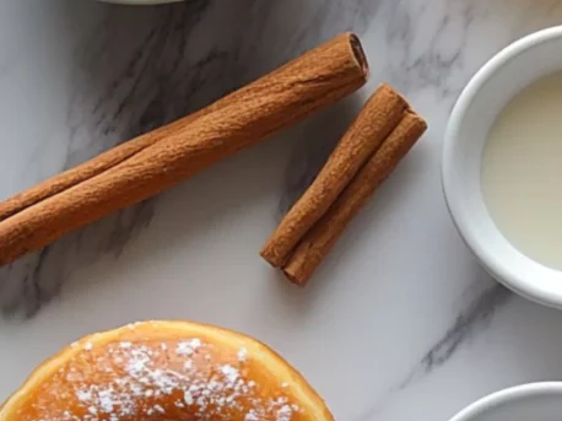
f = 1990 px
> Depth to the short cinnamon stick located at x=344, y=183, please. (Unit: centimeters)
The camera is 51.0cm from the short cinnamon stick located at x=344, y=183.
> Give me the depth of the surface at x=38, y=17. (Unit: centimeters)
Estimated at 52.4cm.
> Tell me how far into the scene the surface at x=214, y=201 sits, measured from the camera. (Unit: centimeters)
It's 52.3cm away.
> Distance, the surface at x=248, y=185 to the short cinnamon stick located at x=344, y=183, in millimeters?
Estimated: 28mm.
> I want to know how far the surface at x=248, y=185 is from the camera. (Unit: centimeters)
The depth is 52.3cm.
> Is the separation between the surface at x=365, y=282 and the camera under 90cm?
Yes
